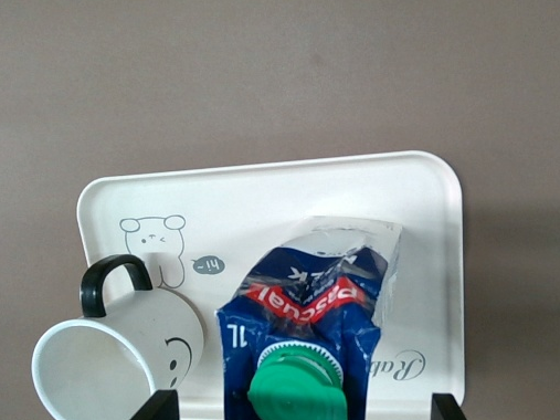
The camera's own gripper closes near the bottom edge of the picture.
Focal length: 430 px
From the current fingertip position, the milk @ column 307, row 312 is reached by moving 0.0 inches to the left, 1.4 inches up and 0.3 inches forward.
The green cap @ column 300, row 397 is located 1.0 inches from the end effector's fingertips.
